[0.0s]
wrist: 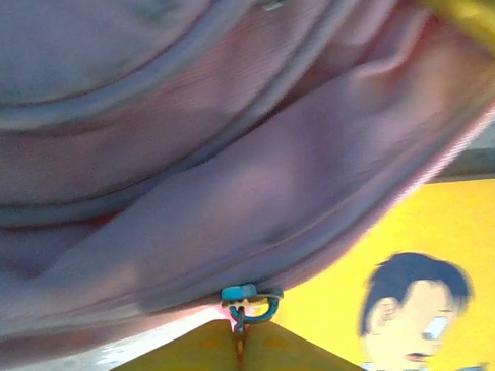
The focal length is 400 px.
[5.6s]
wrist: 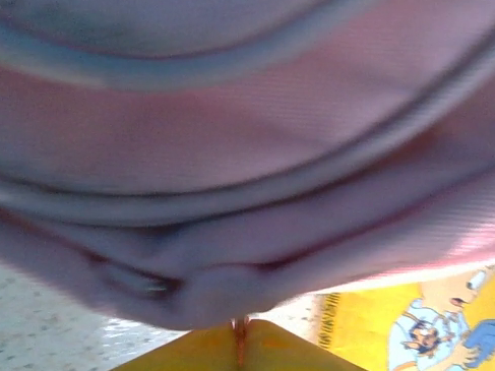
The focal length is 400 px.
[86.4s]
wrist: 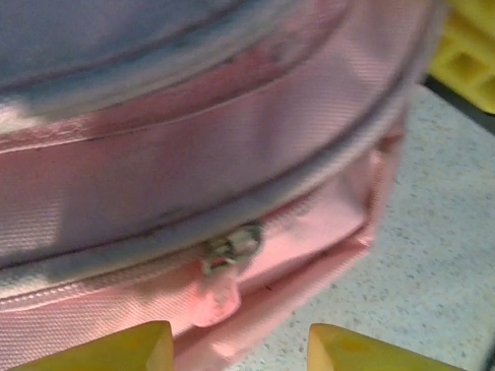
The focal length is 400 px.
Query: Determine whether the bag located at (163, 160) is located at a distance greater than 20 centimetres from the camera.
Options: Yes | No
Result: No
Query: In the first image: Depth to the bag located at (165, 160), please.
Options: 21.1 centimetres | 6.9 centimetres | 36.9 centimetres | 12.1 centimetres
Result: 12.1 centimetres
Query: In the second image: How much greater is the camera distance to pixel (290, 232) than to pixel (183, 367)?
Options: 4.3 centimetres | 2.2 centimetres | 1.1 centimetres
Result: 4.3 centimetres
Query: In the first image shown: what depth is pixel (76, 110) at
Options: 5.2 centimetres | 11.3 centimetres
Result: 11.3 centimetres
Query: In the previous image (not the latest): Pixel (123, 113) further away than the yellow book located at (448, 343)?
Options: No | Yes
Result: No
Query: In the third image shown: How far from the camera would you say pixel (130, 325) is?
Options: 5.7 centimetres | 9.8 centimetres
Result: 9.8 centimetres
